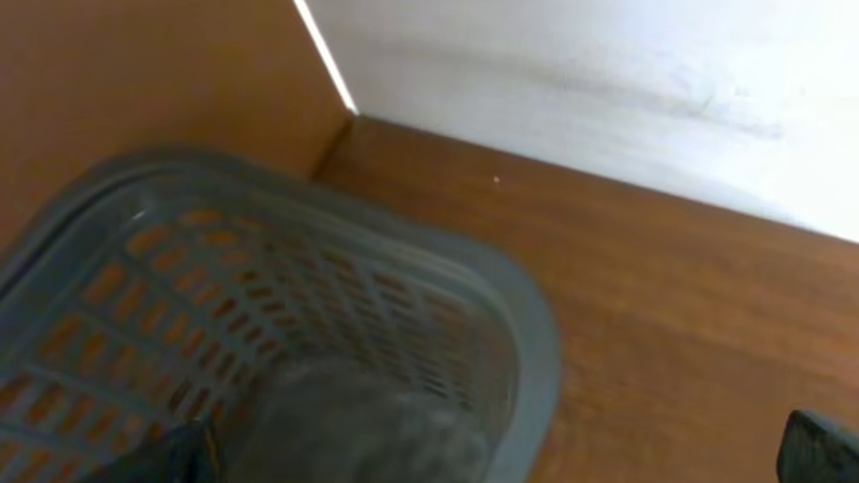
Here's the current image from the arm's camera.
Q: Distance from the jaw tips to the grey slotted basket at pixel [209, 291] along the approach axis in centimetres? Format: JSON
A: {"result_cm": 27.7}
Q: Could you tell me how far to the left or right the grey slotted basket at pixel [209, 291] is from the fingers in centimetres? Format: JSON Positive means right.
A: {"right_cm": -21.3}
